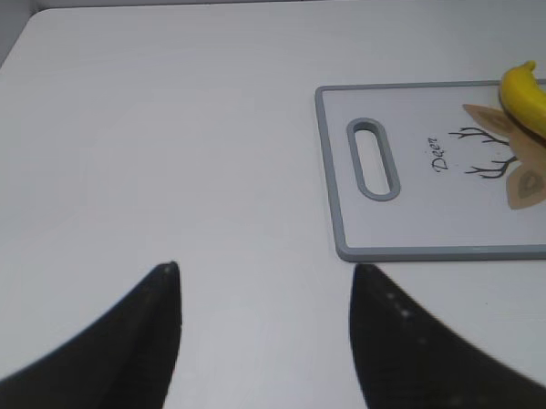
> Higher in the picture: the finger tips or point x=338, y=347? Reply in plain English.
In the picture, the finger tips appear higher than point x=338, y=347.
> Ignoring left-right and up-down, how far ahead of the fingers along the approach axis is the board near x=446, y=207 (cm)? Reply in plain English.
About 27.1 cm, forward only.
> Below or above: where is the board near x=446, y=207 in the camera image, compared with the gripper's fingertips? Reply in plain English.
In the camera image, the board near x=446, y=207 is above the gripper's fingertips.
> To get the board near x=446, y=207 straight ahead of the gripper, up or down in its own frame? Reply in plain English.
Shift down.
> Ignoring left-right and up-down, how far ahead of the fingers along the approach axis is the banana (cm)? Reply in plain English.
About 35.6 cm, forward only.
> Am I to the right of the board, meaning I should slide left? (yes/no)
No
